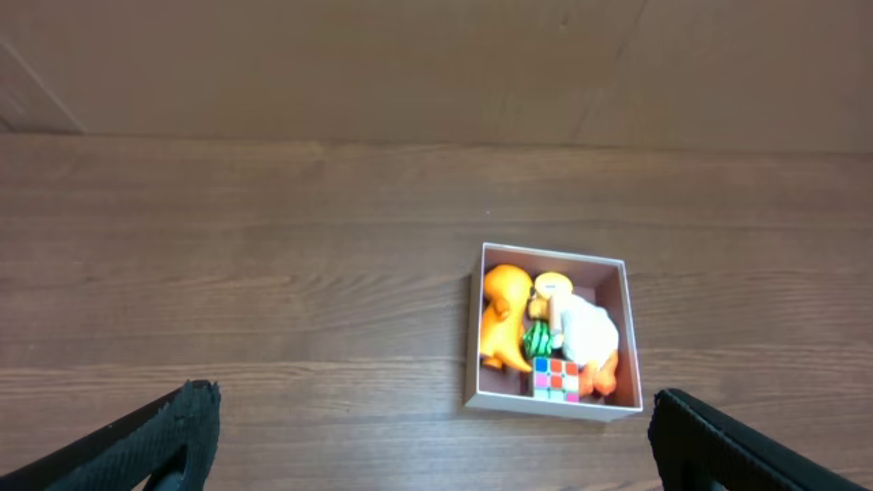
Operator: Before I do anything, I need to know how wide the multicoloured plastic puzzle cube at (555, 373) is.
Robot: 5.6 centimetres.
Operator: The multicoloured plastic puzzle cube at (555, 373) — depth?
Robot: 53.8 centimetres.
